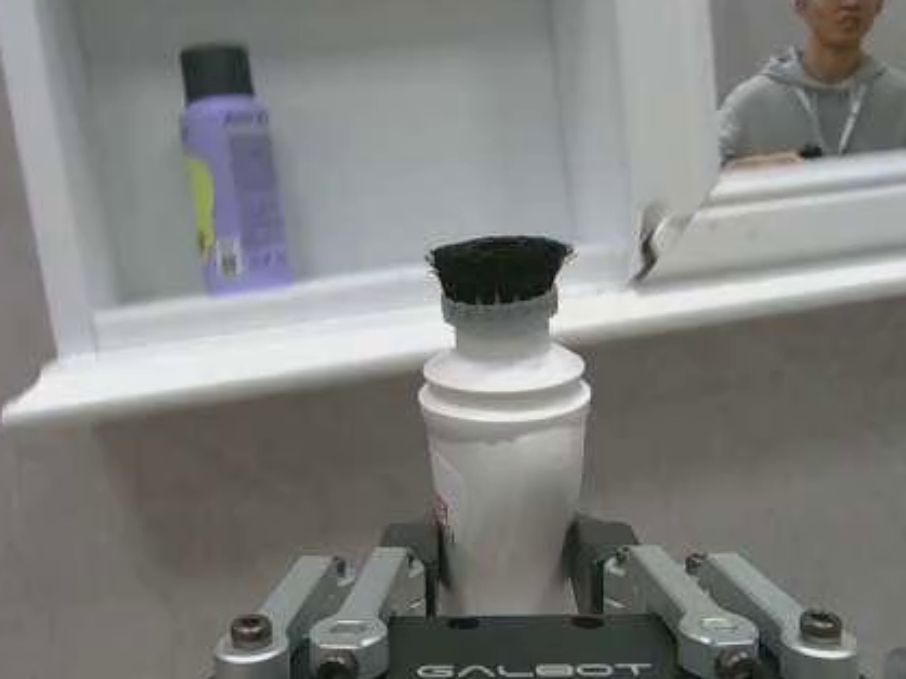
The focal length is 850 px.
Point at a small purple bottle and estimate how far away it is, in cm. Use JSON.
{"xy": [225, 128], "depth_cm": 41.3}
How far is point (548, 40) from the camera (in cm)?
50.2
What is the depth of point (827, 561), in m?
0.60
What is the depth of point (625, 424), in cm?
55.2
